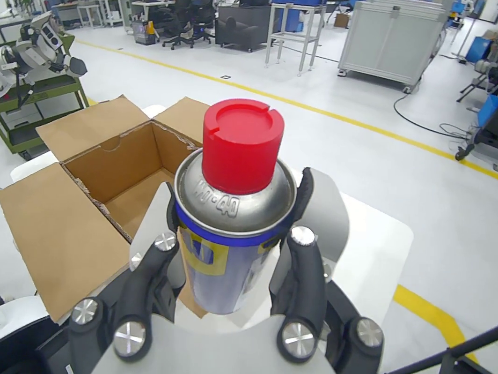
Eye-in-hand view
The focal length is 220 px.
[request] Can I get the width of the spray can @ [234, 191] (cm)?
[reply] 5.4 cm
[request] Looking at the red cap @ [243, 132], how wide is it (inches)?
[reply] Best guess: 1.2 in.
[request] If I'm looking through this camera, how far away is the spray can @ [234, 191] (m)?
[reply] About 0.092 m from the camera.
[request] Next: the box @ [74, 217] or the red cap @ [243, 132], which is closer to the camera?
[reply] It's the red cap.
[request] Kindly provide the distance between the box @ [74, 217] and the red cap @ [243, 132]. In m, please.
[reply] That's roughly 0.360 m.
